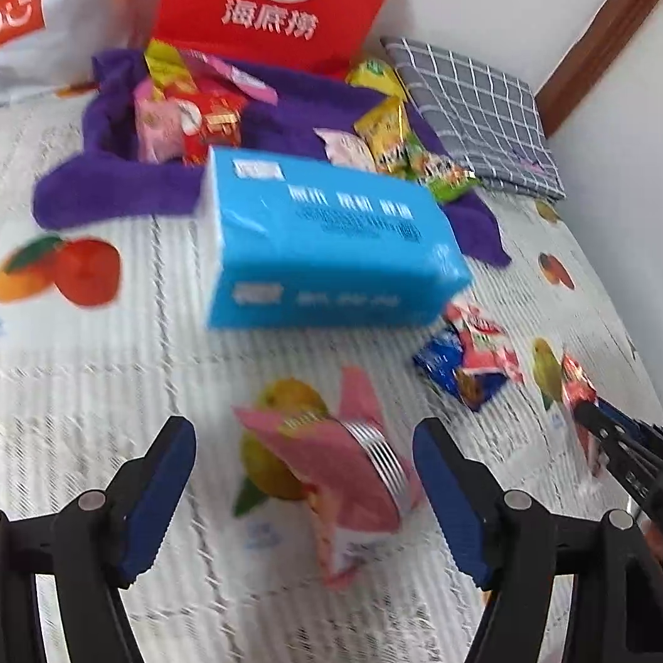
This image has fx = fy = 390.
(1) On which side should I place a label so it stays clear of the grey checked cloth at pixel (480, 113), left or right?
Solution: left
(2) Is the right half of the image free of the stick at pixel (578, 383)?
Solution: no
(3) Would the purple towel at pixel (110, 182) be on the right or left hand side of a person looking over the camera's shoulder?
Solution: left
